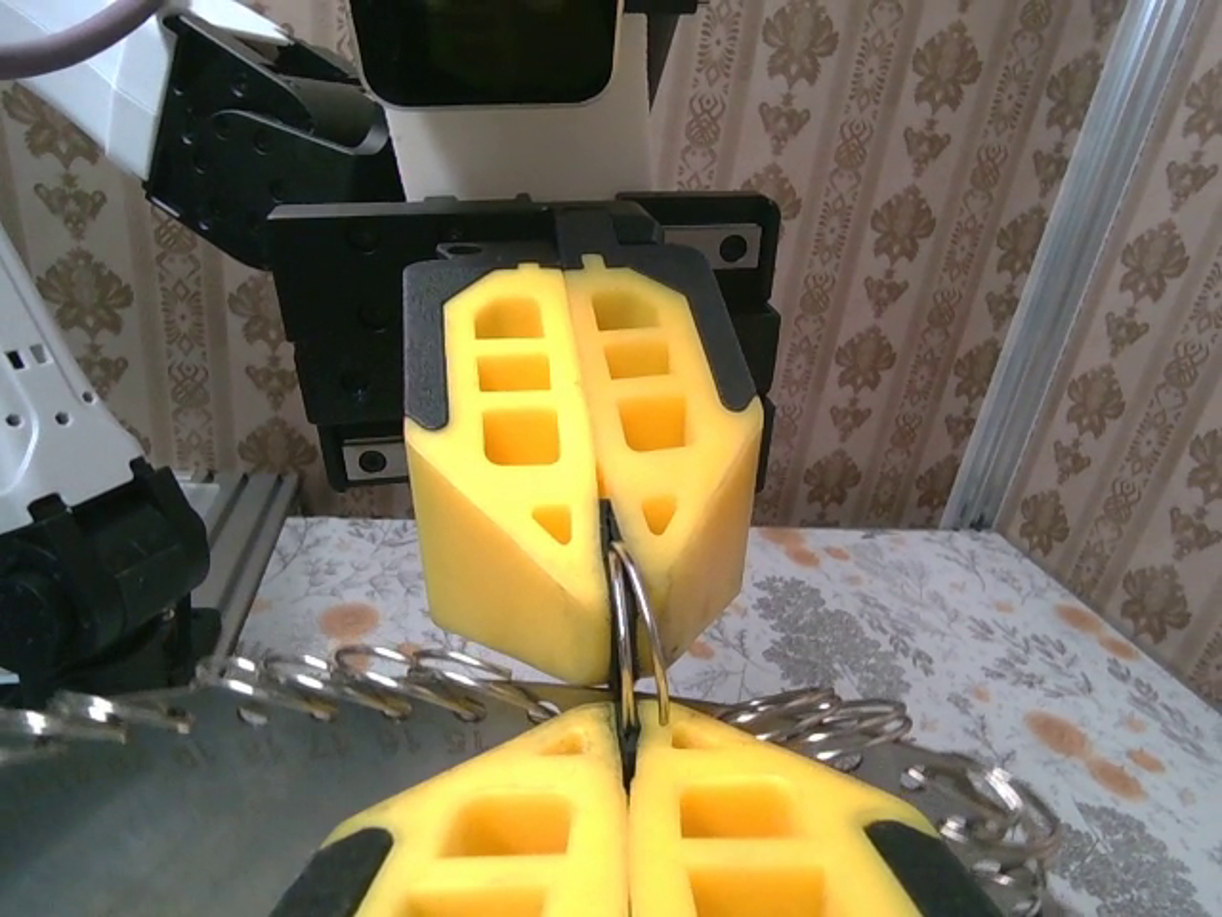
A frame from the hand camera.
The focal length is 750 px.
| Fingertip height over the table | 268 mm. |
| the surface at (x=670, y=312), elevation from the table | 312 mm. |
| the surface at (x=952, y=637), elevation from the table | 0 mm. |
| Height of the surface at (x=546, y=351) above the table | 306 mm. |
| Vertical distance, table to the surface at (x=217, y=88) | 333 mm. |
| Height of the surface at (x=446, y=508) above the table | 290 mm. |
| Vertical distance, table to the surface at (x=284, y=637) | 0 mm. |
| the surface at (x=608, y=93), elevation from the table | 344 mm. |
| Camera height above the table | 338 mm. |
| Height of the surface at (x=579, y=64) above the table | 347 mm. |
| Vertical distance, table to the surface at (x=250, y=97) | 332 mm. |
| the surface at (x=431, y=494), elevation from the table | 291 mm. |
